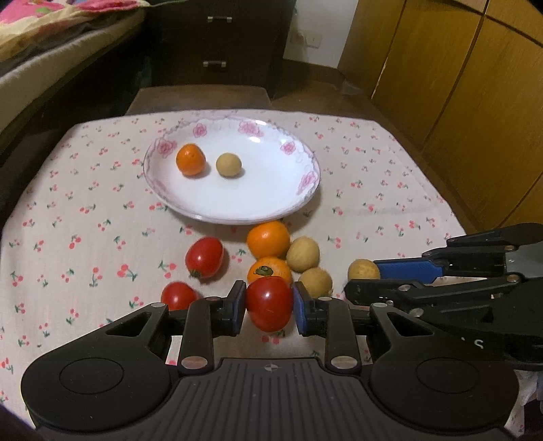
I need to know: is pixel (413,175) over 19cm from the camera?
Yes.

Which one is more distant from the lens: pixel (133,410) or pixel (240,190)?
Farther: pixel (240,190)

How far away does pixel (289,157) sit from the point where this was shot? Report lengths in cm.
Looks like 30.0cm.

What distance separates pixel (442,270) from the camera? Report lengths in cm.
Roughly 14.3cm.

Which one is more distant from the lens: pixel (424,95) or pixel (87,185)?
Looks like pixel (424,95).

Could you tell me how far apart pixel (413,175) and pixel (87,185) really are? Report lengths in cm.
About 46.3cm, straight-line.

